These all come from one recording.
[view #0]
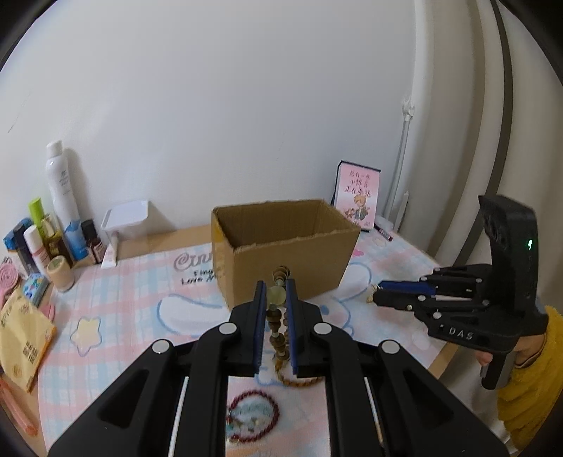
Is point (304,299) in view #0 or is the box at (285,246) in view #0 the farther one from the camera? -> point (304,299) in view #0
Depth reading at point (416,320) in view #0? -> 0.286 metres
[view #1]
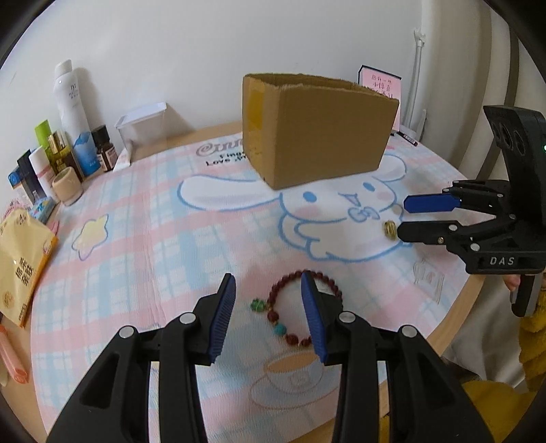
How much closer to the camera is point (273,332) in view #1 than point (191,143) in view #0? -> 0.248 metres
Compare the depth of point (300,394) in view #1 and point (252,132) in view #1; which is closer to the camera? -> point (300,394) in view #1
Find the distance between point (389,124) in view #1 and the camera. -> 0.220 metres
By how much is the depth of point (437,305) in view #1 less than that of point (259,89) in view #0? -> 0.242 metres
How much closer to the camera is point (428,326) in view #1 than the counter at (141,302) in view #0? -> 0.135 metres
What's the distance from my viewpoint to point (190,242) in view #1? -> 0.181 metres
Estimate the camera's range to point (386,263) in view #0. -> 0.414 metres
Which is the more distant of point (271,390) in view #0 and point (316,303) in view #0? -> point (316,303) in view #0
